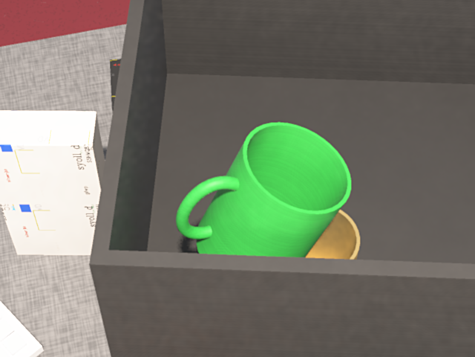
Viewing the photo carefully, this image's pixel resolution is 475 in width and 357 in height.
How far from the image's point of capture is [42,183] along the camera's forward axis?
0.81m

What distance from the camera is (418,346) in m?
0.74

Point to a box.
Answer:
[50,180]

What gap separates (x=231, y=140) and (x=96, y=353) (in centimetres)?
28.3

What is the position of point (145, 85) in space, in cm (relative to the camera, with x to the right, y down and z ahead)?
(-8.6, -8.6, 84.4)

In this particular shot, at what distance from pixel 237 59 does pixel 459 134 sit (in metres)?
0.26

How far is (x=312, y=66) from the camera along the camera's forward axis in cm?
103.7

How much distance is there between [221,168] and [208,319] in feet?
0.95

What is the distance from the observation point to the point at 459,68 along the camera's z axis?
1.03m

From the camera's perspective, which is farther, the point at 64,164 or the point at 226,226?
the point at 64,164

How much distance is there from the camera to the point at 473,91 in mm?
1044

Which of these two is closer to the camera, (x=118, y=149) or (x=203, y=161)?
(x=118, y=149)

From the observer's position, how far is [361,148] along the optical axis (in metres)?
0.99

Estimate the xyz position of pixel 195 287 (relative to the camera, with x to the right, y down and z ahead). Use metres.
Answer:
(-0.031, 0.081, 0.673)

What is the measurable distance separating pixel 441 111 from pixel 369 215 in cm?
17.0

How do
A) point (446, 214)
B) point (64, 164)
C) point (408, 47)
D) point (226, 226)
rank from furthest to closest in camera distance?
point (408, 47) > point (446, 214) > point (64, 164) > point (226, 226)

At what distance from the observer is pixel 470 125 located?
1.01m

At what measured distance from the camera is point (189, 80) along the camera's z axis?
1049mm
